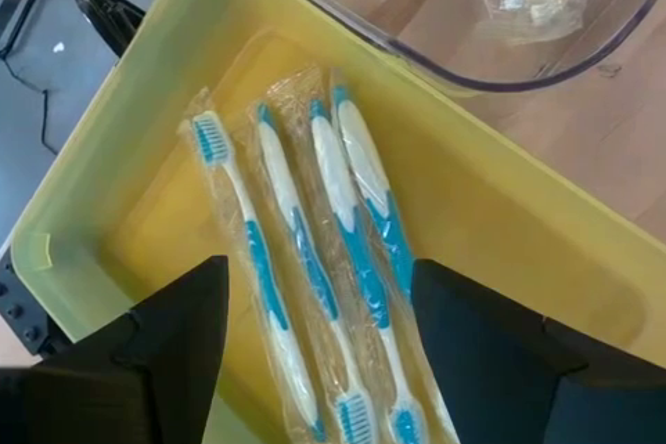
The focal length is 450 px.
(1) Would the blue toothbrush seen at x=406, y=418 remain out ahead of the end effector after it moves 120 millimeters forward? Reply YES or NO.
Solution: NO
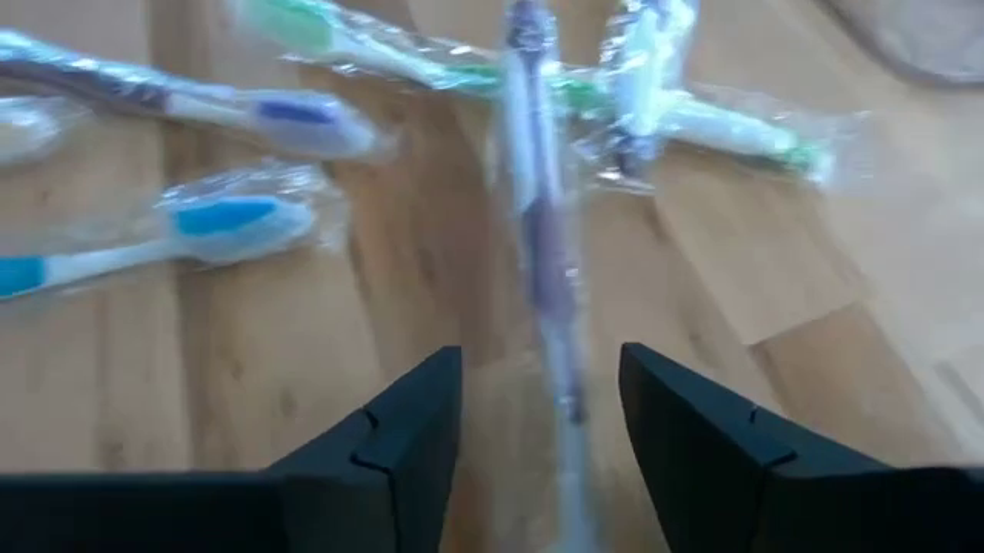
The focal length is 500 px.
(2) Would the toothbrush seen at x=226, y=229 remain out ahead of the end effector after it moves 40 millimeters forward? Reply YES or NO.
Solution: NO
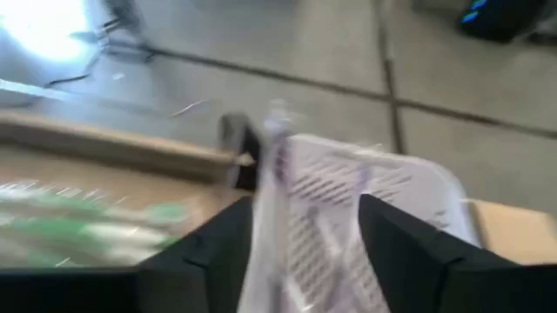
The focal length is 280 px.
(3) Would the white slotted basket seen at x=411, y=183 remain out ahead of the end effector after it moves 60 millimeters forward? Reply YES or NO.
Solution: YES
